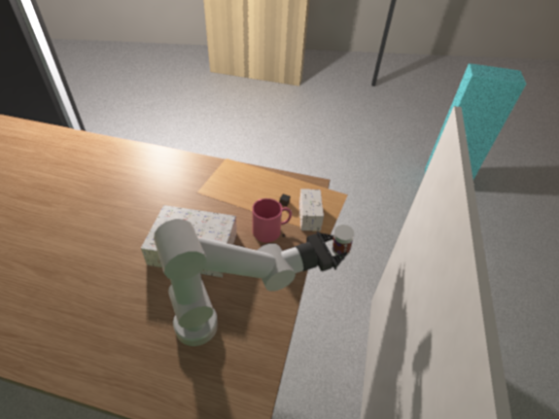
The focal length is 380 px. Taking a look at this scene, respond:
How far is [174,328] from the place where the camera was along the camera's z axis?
914mm

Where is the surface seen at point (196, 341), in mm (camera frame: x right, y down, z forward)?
(-201, 322, 900)

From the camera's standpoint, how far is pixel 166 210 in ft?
3.71

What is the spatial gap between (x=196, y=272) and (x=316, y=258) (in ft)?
1.09

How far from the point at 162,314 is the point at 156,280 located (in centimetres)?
11.3

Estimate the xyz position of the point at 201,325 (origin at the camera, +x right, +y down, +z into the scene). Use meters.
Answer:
(-0.190, 0.282, 0.902)

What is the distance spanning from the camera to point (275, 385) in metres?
0.86

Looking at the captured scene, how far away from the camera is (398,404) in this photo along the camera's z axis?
996mm

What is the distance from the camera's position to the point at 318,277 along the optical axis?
6.391ft

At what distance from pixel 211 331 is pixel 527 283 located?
1.82 metres

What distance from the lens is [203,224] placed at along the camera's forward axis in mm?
1100

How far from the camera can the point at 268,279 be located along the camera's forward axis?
2.954 ft

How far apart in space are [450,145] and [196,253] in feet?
2.51

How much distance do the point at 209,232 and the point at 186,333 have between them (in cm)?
29.4

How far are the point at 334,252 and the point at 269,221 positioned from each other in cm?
21.7

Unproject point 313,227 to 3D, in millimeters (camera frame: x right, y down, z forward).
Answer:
(107, 61, 1196)

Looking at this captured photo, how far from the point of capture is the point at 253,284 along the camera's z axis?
1.05 m

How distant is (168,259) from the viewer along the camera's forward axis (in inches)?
26.61
